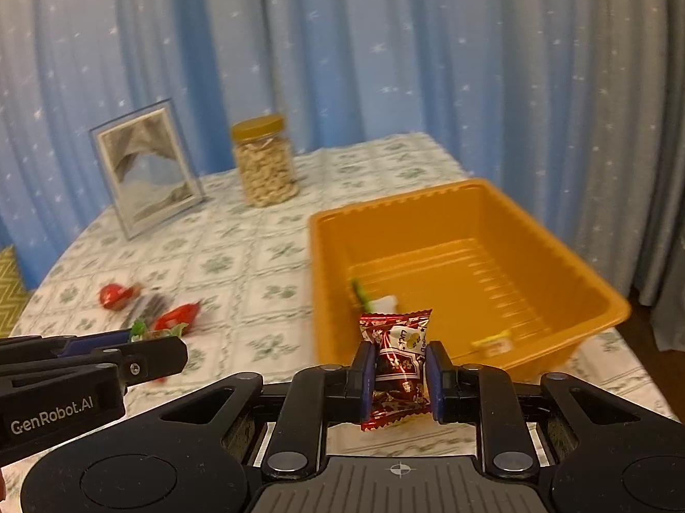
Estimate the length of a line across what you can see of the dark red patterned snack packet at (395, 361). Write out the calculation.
Actual span ≈ 4.1 cm
Edges: (395, 313), (397, 421)
Span in pixels = √((397 - 395)² + (421 - 313)²) = 108 px
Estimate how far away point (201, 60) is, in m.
0.76
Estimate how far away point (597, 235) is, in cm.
123.9
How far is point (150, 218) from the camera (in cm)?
58.0
